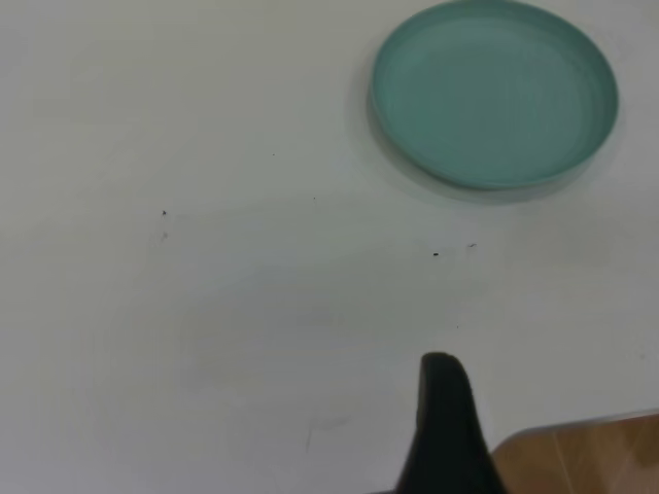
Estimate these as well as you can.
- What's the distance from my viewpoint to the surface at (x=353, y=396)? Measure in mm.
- approximately 430 millimetres
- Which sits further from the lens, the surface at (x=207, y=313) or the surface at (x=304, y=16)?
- the surface at (x=304, y=16)
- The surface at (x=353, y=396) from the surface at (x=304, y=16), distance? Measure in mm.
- approximately 352 millimetres
